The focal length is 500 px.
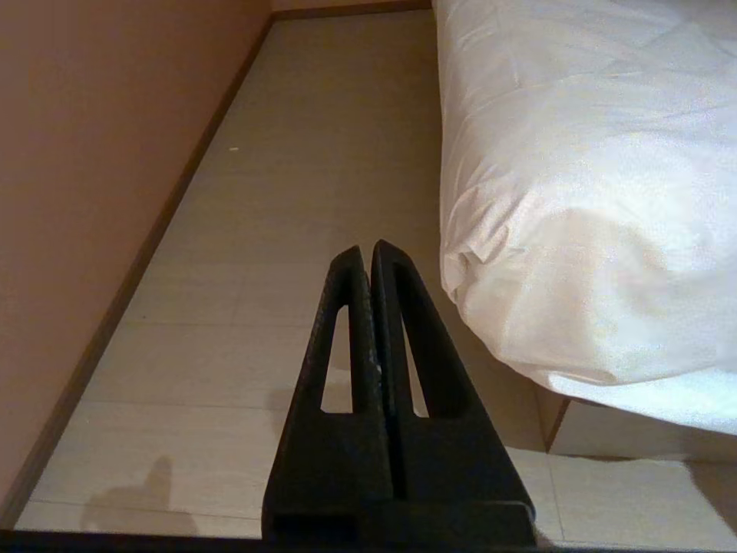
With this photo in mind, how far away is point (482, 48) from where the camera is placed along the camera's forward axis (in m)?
0.636

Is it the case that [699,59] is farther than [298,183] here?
No

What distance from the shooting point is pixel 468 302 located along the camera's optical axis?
0.554 meters

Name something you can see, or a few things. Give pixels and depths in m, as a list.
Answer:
- floor [292,193]: 1.306 m

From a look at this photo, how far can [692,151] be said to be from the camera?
444 mm

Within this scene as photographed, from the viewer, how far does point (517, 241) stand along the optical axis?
0.459m

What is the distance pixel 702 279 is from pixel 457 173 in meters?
0.241

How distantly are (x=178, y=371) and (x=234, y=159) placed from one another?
28.15 inches

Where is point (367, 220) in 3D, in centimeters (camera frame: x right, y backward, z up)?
(-0.7, -121.6, 13.5)

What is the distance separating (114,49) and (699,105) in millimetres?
1077

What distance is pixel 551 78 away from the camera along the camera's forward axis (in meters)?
0.527

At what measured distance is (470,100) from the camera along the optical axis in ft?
1.921

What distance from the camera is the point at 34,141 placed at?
32.29 inches

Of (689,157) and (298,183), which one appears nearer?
(689,157)

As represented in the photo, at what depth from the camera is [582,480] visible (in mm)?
776

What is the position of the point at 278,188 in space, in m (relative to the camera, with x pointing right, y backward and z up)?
(-0.244, -1.327, 0.234)

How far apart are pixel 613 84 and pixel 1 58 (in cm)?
87.7

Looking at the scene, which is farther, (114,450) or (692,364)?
(114,450)
